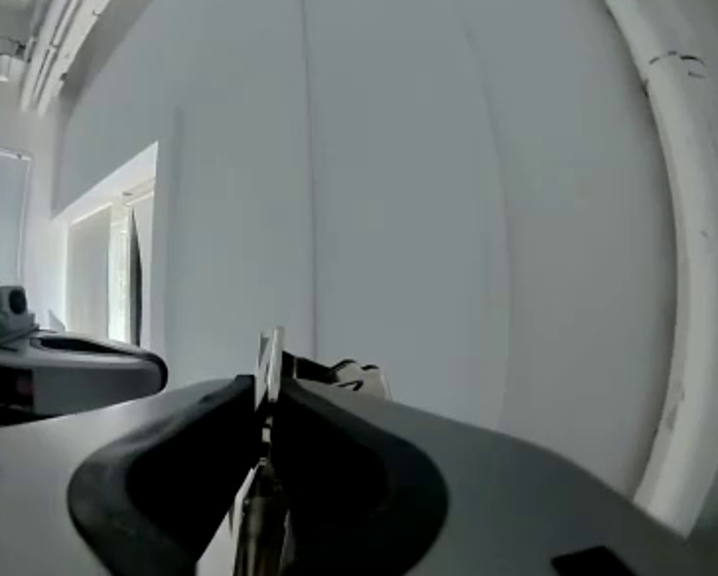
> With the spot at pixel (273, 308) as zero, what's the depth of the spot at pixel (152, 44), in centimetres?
20.0 cm
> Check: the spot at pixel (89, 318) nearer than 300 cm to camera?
Yes
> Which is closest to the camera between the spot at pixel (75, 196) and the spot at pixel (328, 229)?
The spot at pixel (328, 229)
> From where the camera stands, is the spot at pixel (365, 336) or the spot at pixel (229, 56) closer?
The spot at pixel (365, 336)
